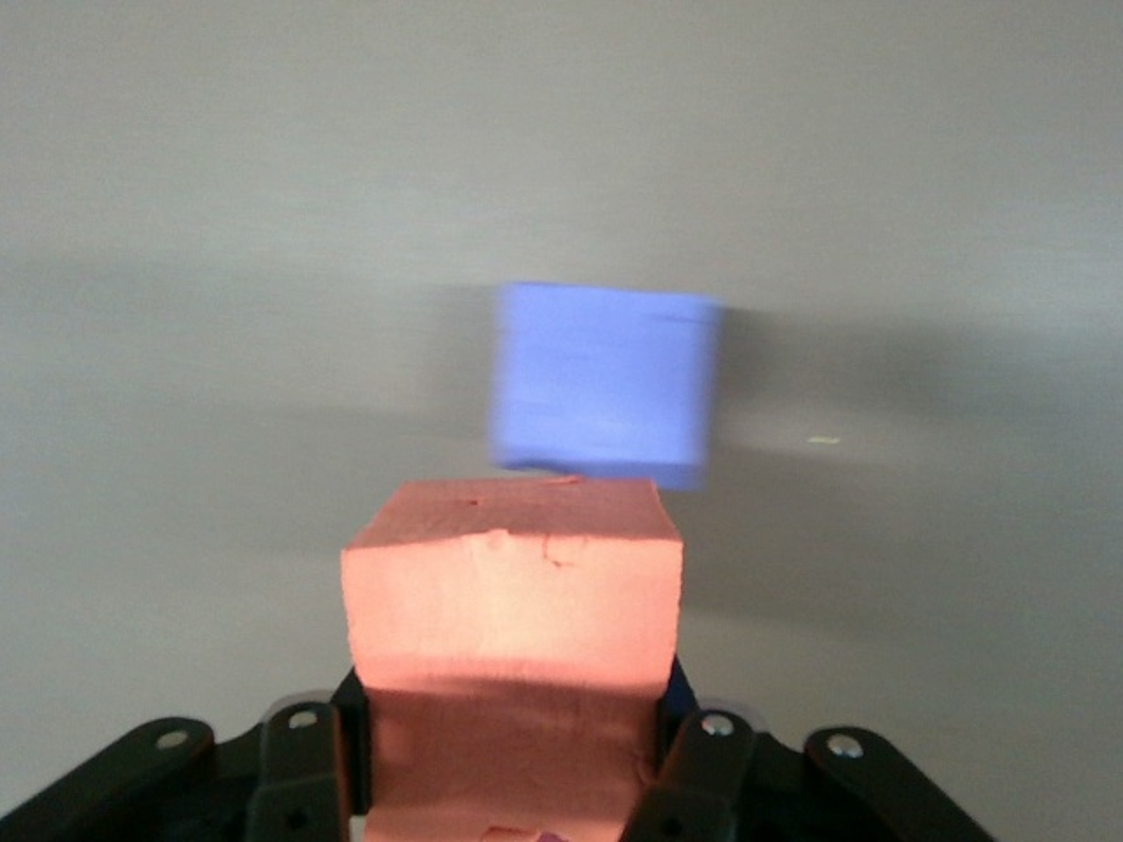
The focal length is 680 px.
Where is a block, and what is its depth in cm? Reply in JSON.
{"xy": [513, 604], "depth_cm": 11.8}
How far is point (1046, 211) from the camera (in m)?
0.232
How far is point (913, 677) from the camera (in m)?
0.268
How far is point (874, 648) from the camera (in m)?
0.268
